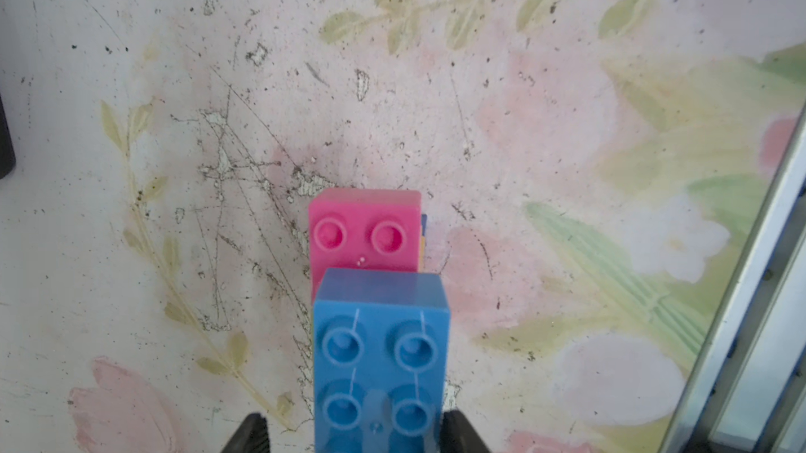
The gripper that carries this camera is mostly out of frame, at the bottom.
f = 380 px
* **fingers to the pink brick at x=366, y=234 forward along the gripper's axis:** 29 millimeters
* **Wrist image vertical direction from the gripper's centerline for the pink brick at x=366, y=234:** Up
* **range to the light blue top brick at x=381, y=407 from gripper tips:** 11 millimeters
